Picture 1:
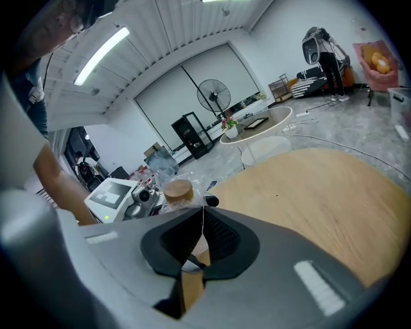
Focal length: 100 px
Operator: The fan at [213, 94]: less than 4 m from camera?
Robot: Yes.
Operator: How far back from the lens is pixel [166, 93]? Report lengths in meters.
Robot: 2.42 m.
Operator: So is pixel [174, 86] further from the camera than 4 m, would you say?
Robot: No.
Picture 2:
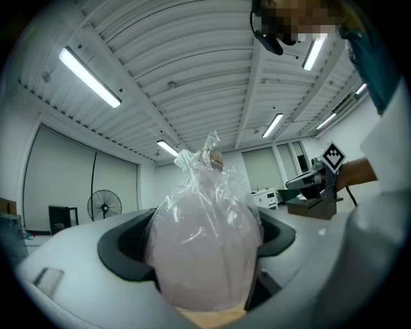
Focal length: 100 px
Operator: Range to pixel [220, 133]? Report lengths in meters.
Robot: 3.07 m.
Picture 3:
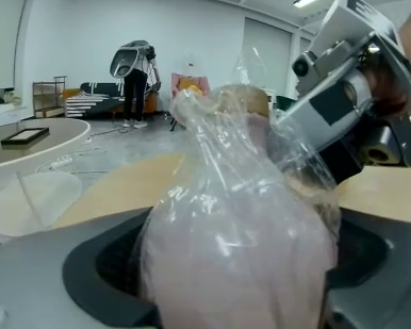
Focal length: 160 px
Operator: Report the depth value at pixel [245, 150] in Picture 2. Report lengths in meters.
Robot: 4.20 m.
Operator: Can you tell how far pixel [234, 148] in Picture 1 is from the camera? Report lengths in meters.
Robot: 1.72 m.
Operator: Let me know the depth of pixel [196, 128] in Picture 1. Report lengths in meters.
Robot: 2.36 m.
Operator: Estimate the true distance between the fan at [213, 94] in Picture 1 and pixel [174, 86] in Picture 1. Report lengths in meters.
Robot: 1.39 m.
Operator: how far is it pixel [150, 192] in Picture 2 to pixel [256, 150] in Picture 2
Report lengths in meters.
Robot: 5.17 m.
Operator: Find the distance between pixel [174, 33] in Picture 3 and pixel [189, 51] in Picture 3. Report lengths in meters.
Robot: 0.50 m.
